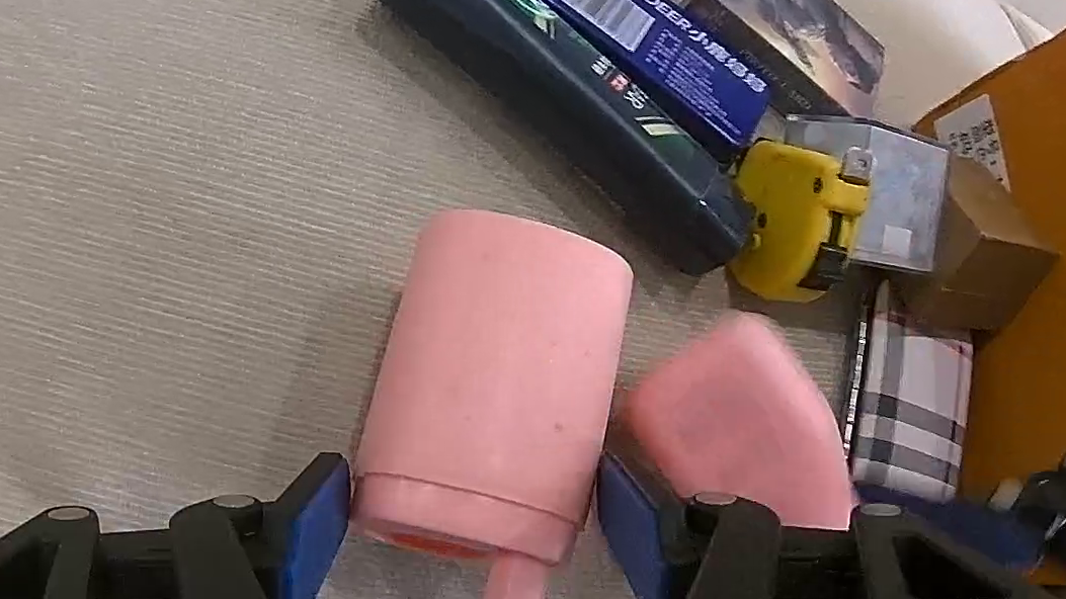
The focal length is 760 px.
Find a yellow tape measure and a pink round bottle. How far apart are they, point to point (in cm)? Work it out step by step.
Yellow tape measure: at (802, 211), depth ≈ 21.3 cm
Pink round bottle: at (498, 363), depth ≈ 14.1 cm
Gap in the image plane ≈ 10.0 cm
Depth gap = 21.3 - 14.1 = 7.2 cm
Straight-line distance = √(gap in the image plane² + depth gap²) = √(10.0² + 7.2²) = 12.3 cm
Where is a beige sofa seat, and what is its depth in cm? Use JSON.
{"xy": [73, 181], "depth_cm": 17.3}
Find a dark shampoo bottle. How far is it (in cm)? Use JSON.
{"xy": [559, 90], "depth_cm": 20.8}
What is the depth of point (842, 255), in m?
0.212
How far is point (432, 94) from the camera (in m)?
0.217
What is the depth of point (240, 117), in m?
0.194
